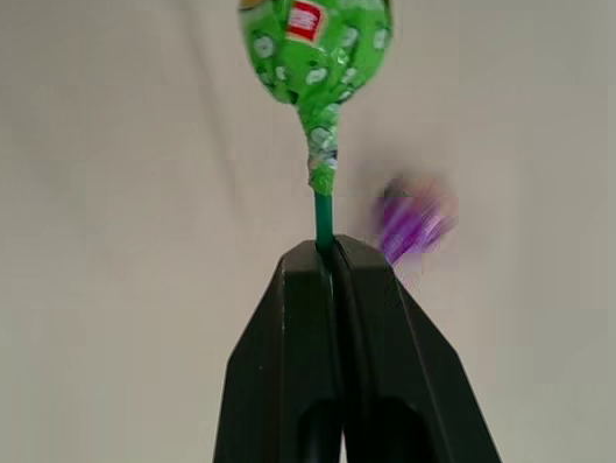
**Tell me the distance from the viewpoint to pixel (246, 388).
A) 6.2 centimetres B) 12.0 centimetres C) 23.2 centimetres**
A

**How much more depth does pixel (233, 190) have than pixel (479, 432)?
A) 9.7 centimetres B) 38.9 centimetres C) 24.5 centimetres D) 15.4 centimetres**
A

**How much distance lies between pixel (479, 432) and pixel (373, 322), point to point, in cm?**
1.9 centimetres.

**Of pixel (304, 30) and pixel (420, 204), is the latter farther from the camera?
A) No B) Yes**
B

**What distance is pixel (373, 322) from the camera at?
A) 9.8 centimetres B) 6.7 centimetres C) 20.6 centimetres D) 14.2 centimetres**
B

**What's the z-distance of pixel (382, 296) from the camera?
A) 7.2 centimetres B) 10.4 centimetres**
A

